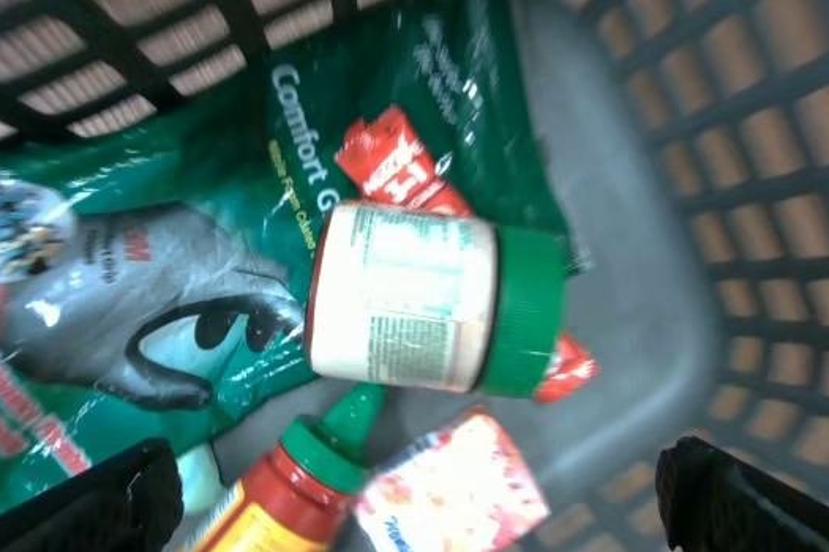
<question>To drag the glossy green plastic pack toward the middle of the image, which side of it do you hold, right or left?</question>
<answer>Right.</answer>
<question>Sweeping upward from the bottom border of the picture, would the jar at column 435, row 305 be reached after the green lid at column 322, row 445?</question>
<answer>Yes.</answer>
<question>In the camera image, which one lacks the other on its right side: the green lid or the glossy green plastic pack?</question>
<answer>The green lid.</answer>
